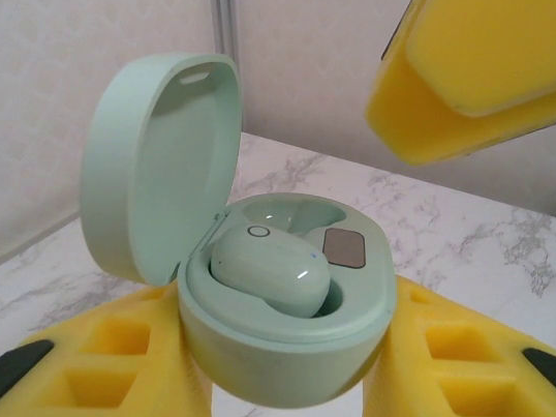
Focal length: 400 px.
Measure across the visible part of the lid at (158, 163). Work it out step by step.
Physical size ≈ 3.7 cm
Edge pixels: (135, 280), (181, 54)
Size in pixels = sqrt((181 - 135)^2 + (280 - 54)^2) = 231 px
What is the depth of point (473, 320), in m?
0.068
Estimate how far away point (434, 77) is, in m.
0.057
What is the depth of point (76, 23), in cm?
55.6
